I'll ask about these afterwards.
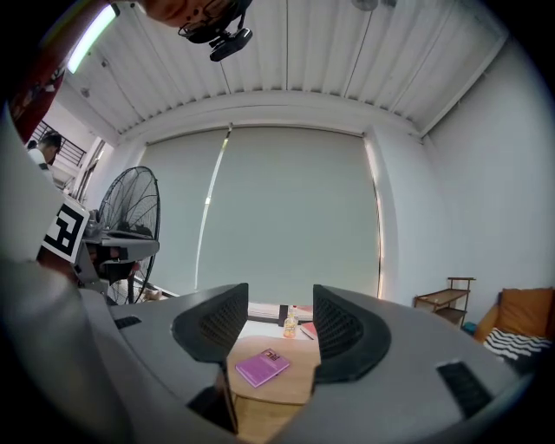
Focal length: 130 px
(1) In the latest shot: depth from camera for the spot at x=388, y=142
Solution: about 46.8 inches
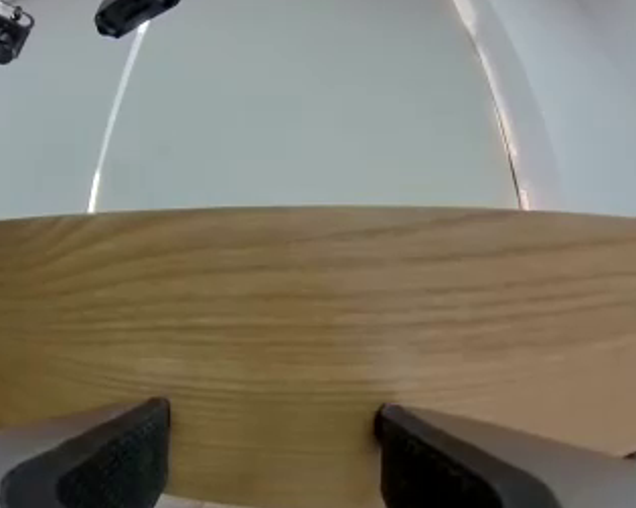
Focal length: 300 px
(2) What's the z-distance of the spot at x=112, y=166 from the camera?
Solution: about 40.5 inches
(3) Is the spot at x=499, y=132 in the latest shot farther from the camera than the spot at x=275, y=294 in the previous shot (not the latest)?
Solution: yes
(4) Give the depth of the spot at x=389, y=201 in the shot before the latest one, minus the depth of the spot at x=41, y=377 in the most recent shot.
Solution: 38.9 inches
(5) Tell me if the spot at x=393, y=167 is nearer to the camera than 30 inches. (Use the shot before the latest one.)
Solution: no
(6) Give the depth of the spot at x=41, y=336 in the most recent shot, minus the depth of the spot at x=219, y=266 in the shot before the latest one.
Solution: -38.8 inches
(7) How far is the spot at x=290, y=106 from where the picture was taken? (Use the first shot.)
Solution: about 49.8 inches
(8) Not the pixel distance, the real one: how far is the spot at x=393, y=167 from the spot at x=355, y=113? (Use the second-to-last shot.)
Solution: about 33.1 inches
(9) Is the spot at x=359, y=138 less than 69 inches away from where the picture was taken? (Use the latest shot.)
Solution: yes
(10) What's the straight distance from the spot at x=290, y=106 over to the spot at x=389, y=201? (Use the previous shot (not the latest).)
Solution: about 60.8 inches
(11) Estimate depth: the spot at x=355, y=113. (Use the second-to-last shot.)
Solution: about 48.5 inches
